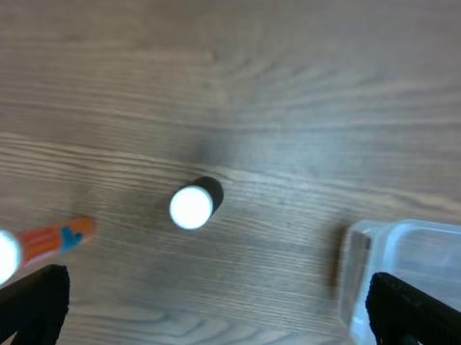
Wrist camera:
### For a grab at the centre of this view, which way should the robot correct to get the container at pixel <459, 262>, right or left?
A) left
B) right
B) right

### Would cropping away the right half of the photo leave the part of the container at pixel <459, 262> in it?
A) yes
B) no
B) no

